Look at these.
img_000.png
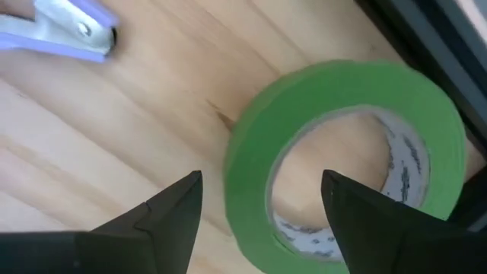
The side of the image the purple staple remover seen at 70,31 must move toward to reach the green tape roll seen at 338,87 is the right.
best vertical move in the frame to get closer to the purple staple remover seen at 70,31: up
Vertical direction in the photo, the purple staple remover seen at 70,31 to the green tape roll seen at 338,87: down.
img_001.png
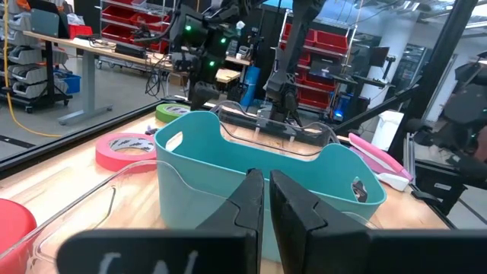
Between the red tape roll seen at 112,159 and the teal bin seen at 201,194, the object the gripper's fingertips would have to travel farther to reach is the red tape roll.
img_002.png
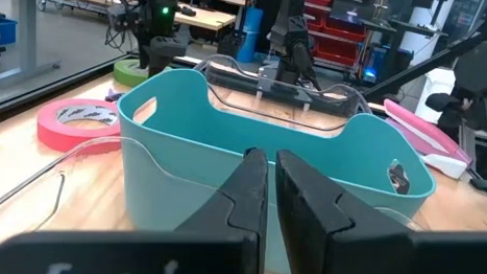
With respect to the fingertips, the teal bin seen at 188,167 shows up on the left side of the frame.
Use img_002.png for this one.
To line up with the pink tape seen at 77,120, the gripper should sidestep left.
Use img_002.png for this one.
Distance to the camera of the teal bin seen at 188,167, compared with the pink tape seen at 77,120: closer.
